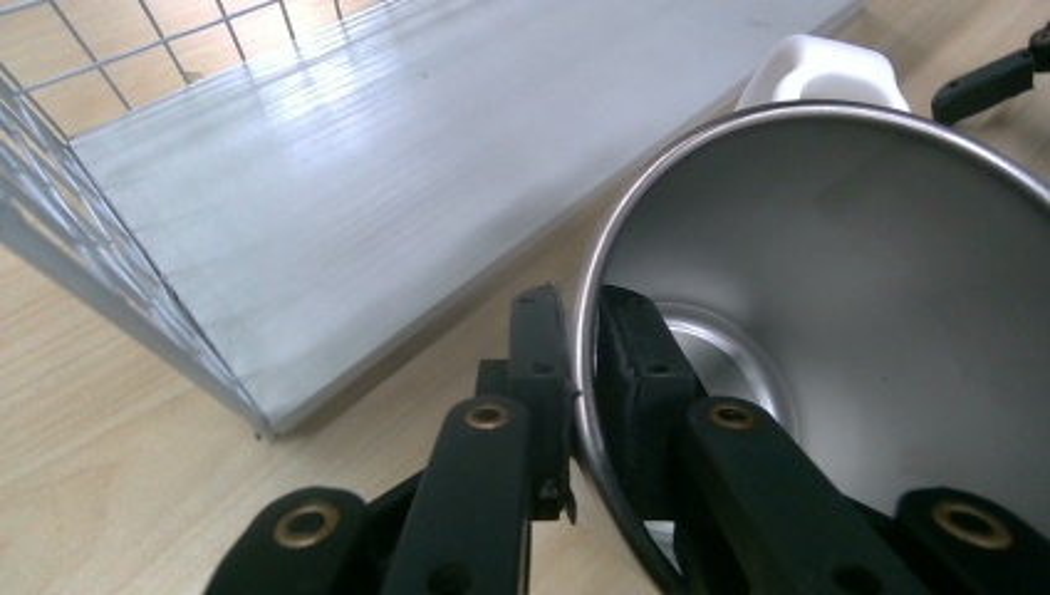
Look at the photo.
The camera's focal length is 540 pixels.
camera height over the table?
It's 0.181 m up.
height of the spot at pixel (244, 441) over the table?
Its height is 0.000 m.
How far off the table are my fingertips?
The drop is 0.079 m.
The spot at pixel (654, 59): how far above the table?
Its height is 0.015 m.
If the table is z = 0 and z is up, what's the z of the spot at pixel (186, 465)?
It's 0.000 m up.
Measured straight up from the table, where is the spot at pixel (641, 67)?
It's 0.016 m up.
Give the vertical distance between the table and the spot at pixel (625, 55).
Its height is 0.015 m.
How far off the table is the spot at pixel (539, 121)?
Its height is 0.015 m.
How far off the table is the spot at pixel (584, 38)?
Its height is 0.015 m.
